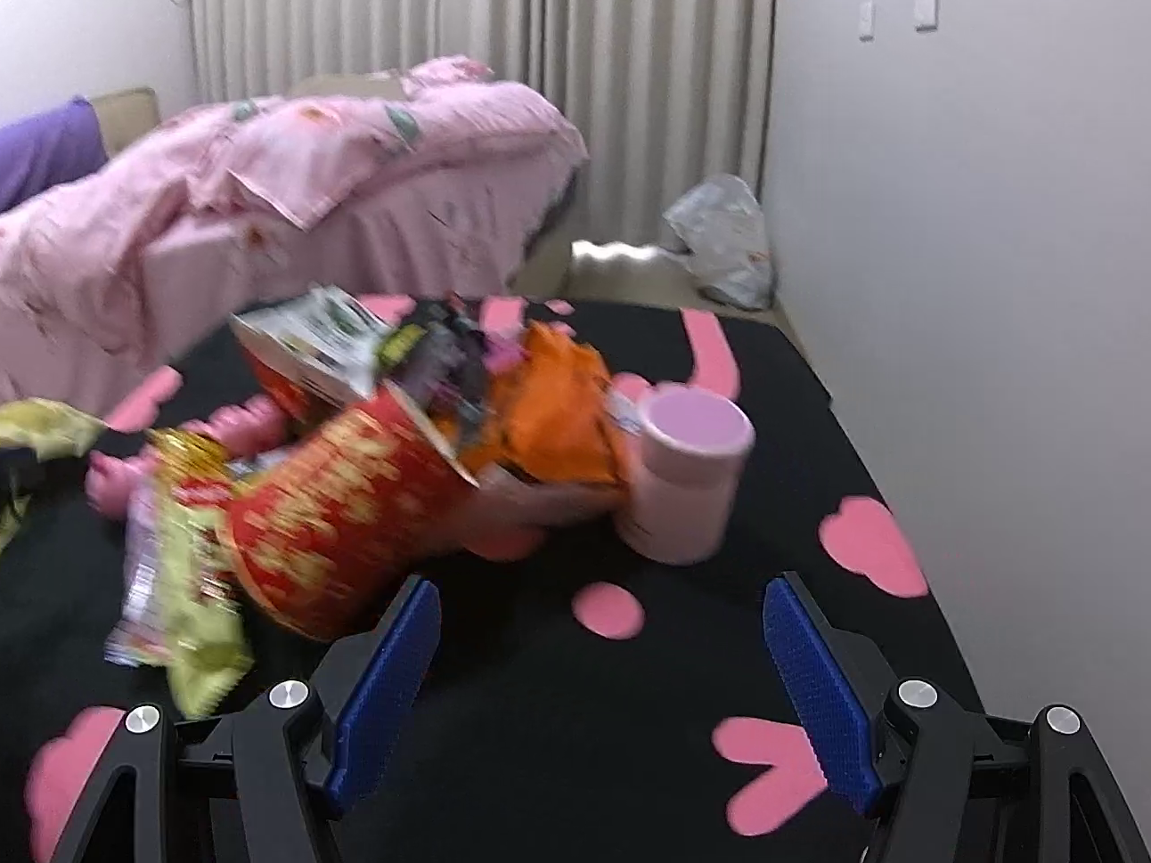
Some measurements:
the pink cup longest visible dimension (centimeters): 8
object width the pink cup (centimeters): 5
camera-to-pink cup distance (centimeters): 22
